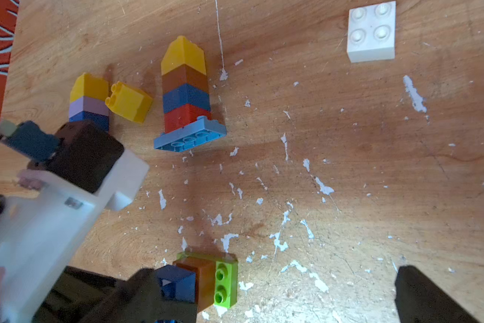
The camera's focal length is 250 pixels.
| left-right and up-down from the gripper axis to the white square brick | right: 6.7cm / up: 7.8cm |
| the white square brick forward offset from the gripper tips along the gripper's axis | 13.4cm |
